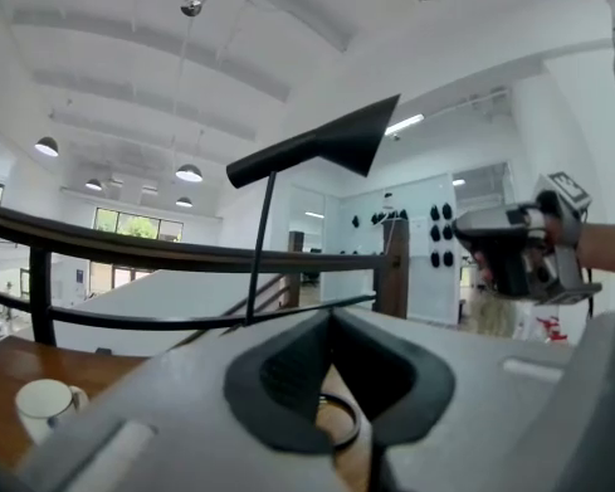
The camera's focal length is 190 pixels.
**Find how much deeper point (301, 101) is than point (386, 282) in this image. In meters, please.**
1.29 m

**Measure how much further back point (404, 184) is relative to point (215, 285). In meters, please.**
1.28 m

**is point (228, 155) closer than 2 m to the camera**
Nope

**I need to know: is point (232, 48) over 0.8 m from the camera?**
Yep

